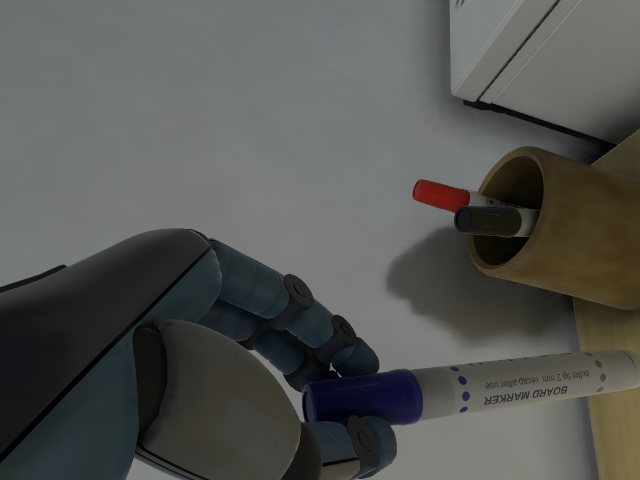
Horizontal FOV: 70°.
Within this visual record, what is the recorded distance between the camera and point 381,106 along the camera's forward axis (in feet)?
1.35

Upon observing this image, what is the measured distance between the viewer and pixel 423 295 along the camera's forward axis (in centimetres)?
33.7

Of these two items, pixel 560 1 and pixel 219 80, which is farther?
pixel 219 80

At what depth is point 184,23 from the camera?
0.39m

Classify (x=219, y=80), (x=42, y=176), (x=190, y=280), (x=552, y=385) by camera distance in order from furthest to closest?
(x=219, y=80) > (x=42, y=176) > (x=552, y=385) > (x=190, y=280)

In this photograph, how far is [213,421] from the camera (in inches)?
3.03

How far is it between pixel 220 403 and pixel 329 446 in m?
0.04

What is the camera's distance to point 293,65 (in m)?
0.40

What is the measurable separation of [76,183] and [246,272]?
0.745ft

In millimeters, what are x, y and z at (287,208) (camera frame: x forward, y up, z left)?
(338, 23, 24)

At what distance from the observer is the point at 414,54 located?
0.46 meters

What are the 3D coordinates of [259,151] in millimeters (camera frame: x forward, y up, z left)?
(353, 69, 47)

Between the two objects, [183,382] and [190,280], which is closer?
[183,382]

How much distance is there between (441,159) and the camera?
0.40 m

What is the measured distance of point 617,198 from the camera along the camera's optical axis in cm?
26.5

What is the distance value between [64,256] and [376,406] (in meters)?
0.23

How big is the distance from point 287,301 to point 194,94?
0.27 m

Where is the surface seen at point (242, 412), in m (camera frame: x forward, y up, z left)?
(0.080, -0.030, 0.014)

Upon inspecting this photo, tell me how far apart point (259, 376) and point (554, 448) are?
30.7 cm

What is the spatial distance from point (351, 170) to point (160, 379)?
0.31 m

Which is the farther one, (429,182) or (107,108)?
(107,108)

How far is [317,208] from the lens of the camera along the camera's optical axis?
345 millimetres

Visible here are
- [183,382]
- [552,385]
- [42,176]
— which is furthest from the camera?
[42,176]
